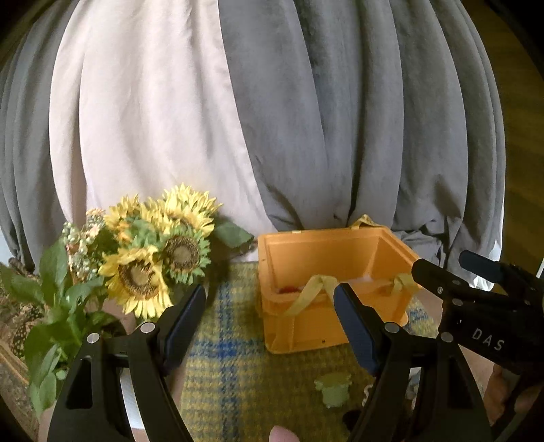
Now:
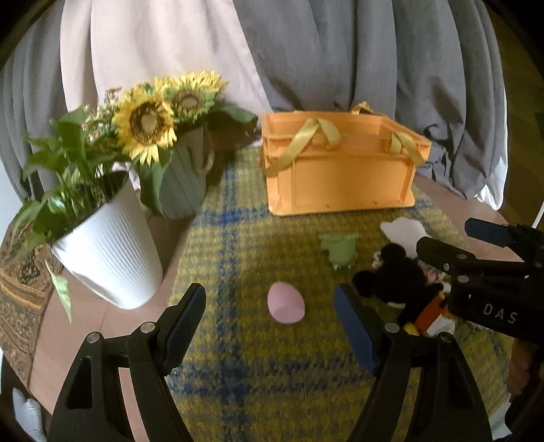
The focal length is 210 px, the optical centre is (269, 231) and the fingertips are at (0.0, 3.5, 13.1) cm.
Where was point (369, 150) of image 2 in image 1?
[369, 293]
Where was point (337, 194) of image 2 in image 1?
[333, 331]
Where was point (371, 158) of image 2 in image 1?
[371, 300]
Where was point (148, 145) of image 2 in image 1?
[142, 299]
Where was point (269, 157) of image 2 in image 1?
[269, 301]
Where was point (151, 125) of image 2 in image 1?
[142, 280]
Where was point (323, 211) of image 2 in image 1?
[319, 347]
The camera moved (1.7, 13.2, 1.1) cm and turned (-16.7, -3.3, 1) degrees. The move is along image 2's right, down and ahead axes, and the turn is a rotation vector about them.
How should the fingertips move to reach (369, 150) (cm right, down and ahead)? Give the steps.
In image 1: (369, 293)
Lens distortion: too large to triangulate
Estimated depth: about 26.9 cm
Right of the camera: about 14.9 cm
Down from the camera: about -12.0 cm
Offset = (right, down, depth) - fingertips = (14.9, -12.0, 26.9) - (0.0, 3.5, 13.1) = (14.9, -15.5, 13.8) cm
If I closed now, would that point be between the fingertips? no
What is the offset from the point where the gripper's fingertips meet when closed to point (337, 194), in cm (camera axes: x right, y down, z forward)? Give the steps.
In image 1: (333, 331)
Lens distortion: too large to triangulate
Estimated depth: about 33.6 cm
Right of the camera: about 11.4 cm
Down from the camera: about -6.1 cm
Offset = (right, down, depth) - fingertips = (11.4, -6.1, 33.6) - (0.0, 3.5, 13.1) = (11.4, -9.6, 20.5) cm
If I closed now, would that point be between the fingertips? no
